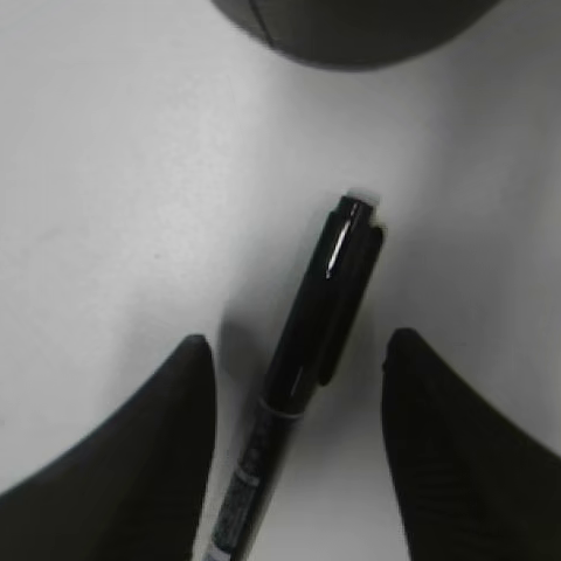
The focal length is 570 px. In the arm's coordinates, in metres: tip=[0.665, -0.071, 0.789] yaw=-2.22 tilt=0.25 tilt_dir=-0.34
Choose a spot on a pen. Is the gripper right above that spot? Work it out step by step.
Pen: pixel (302, 351)
Spot straight below the gripper: (301, 372)
Gap right in the picture ≈ -0.001 m
Gap up in the picture ≈ 0.004 m
Picture right, in the arm's axes = (cos(yaw), sin(yaw)) = (cos(-2.22), sin(-2.22)) = (-0.605, -0.797)
Picture up, in the arm's axes = (-sin(yaw), cos(yaw)) = (0.797, -0.605)
Move = gap right × picture right + gap up × picture up = -0.001 × (-0.605, -0.797) + 0.004 × (0.797, -0.605) = (0.004, -0.002) m
Target = tip + move = (0.665, -0.071) + (0.004, -0.002) = (0.669, -0.073) m
Length of the move = √(0.004² + (-0.002)²) = 0.004 m
Lined up (within 0.02 m)? 0.004 < 0.02, so yes
